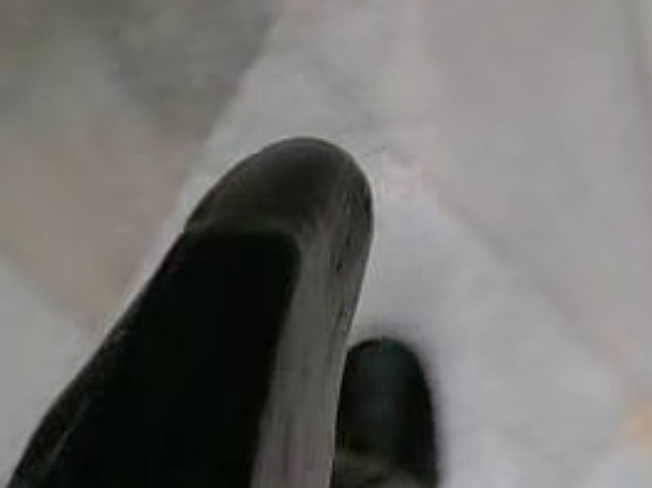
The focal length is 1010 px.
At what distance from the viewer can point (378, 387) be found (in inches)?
24.69

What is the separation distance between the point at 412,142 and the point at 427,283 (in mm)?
90

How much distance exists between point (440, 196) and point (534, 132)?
0.239 feet

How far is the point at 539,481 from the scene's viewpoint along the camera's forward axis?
2.084 ft

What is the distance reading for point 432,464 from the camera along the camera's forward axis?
25.01 inches

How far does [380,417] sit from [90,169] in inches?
9.53

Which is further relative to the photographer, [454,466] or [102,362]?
[454,466]

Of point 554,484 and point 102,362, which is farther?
point 554,484

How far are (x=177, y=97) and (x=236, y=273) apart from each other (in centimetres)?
59.4

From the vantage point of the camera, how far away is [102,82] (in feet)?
2.15

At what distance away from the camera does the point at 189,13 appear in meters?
0.65

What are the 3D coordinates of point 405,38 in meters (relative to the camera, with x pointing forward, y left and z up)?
(0.637, -0.052, 0.132)

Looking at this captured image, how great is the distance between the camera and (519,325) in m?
0.63

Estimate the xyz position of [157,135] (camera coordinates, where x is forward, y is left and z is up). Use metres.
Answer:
(0.654, 0.106, 0.070)

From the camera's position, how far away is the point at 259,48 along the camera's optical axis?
2.120 feet

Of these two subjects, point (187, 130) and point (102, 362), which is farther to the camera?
point (187, 130)

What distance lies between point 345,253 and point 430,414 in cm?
55.7

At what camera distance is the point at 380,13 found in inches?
25.12

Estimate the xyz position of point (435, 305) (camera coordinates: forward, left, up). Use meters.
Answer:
(0.639, -0.071, -0.039)

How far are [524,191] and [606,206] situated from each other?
5.3 cm

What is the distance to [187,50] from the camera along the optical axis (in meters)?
0.65
